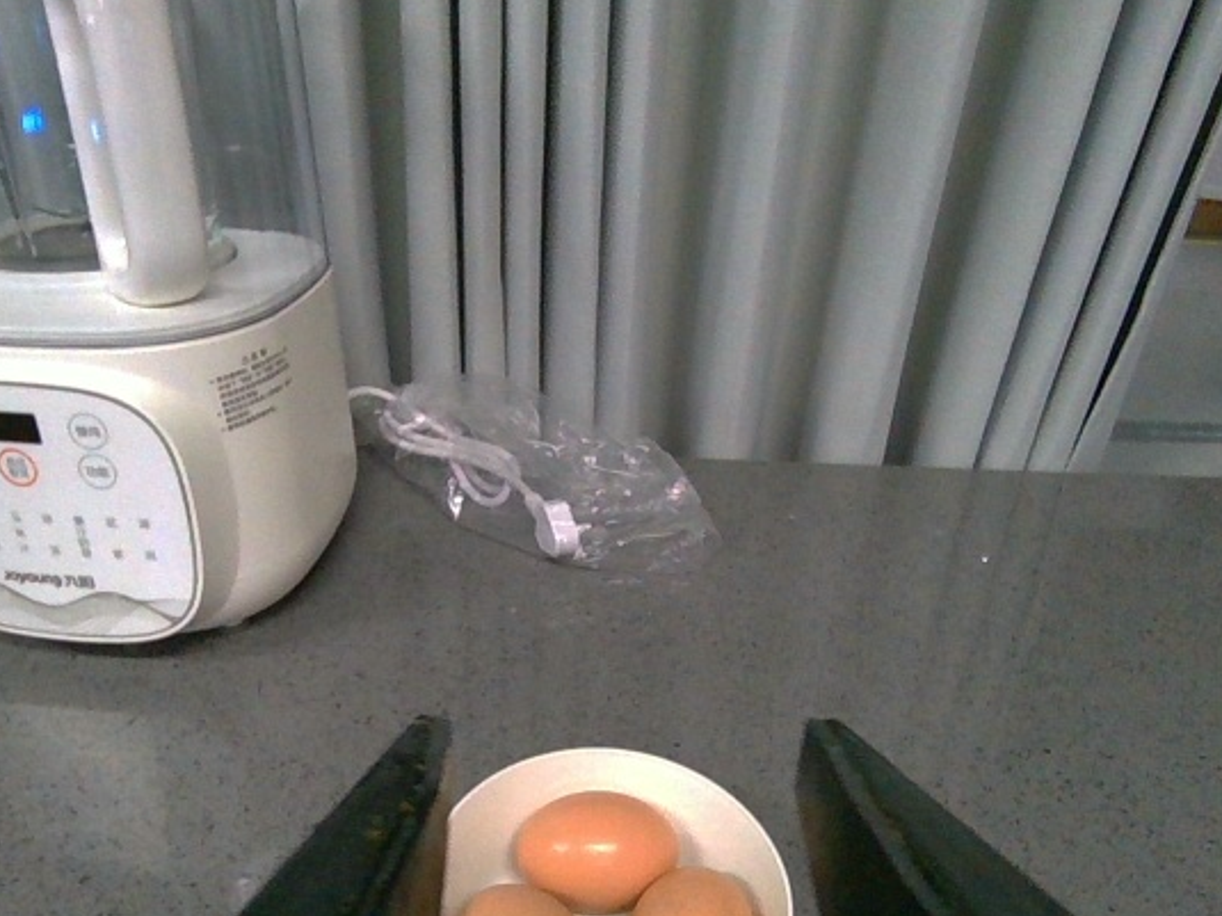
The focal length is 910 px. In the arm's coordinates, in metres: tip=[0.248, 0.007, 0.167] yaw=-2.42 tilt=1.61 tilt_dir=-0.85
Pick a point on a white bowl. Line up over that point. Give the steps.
White bowl: at (720, 834)
Spot straight below the gripper: below the picture
Error right in the picture ≈ 0.054 m
Error up in the picture ≈ 0.157 m
Picture right, in the arm's axes = (cos(yaw), sin(yaw)) = (cos(-2.42), sin(-2.42)) = (-0.751, -0.661)
Picture up, in the arm's axes = (-sin(yaw), cos(yaw)) = (0.661, -0.751)
Move = error right × picture right + error up × picture up = 0.054 × (-0.751, -0.661) + 0.157 × (0.661, -0.751) = (0.063, -0.154) m
New position = tip + move = (0.248, 0.007) + (0.063, -0.154) = (0.311, -0.147) m
Length of the move = √(0.063² + (-0.154)²) = 0.166 m
Lined up before moving (within 0.02 m)? 0.166 ≥ 0.02, so no
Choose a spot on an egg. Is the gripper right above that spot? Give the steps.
Egg: at (592, 848)
Spot straight below the gripper: below the picture
Error right in the picture ≈ 0.008 m
Error up in the picture ≈ 0.147 m
Picture right, in the arm's axes = (cos(yaw), sin(yaw)) = (cos(-2.42), sin(-2.42)) = (-0.751, -0.661)
Picture up, in the arm's axes = (-sin(yaw), cos(yaw)) = (0.661, -0.751)
Move = error right × picture right + error up × picture up = 0.008 × (-0.751, -0.661) + 0.147 × (0.661, -0.751) = (0.091, -0.116) m
New position = tip + move = (0.248, 0.007) + (0.091, -0.116) = (0.339, -0.109) m
Length of the move = √(0.091² + (-0.116)²) = 0.147 m
Lined up (within 0.02 m)? 0.147 ≥ 0.02, so no
